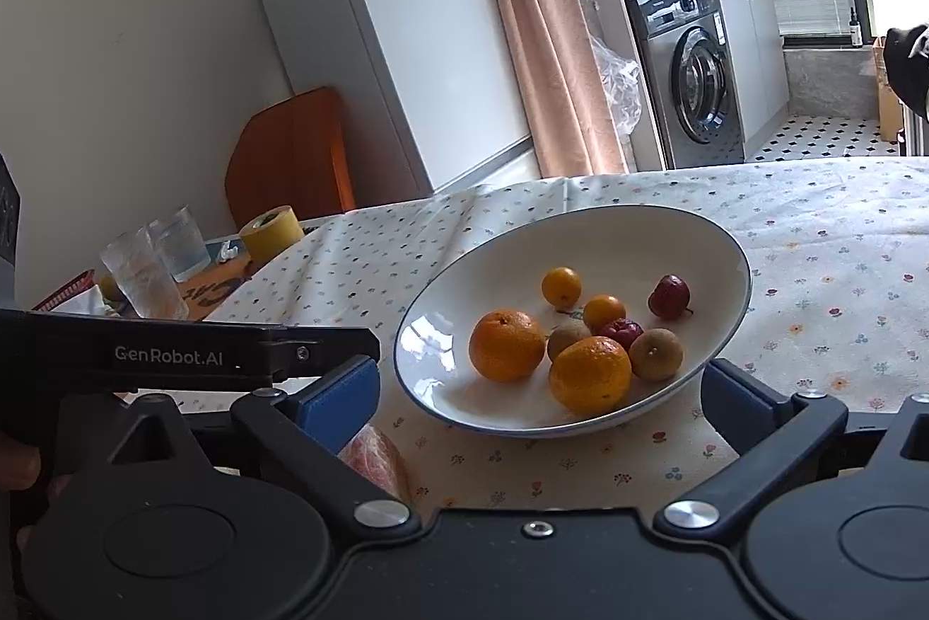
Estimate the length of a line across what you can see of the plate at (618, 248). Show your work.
Real size ≈ 19.6 cm
Edges: (400, 381), (748, 265)
Apparent size = √((748 - 400)² + (381 - 265)²) = 367 px
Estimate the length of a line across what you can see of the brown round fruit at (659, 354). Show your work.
Real size ≈ 2.6 cm
Edges: (631, 362), (682, 348)
Apparent size = √((682 - 631)² + (362 - 348)²) = 53 px
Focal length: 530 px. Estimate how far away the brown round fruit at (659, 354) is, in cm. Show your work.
Depth = focal length · real size / apparent size = 530 · 2.6 / 53 = 26.0 cm
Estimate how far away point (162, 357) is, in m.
0.12
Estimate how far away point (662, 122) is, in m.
1.68
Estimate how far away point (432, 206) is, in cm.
60.4
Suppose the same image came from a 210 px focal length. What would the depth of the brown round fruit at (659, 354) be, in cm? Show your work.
Depth = focal length · real size / apparent size = 210 · 2.6 / 53 = 10.3 cm
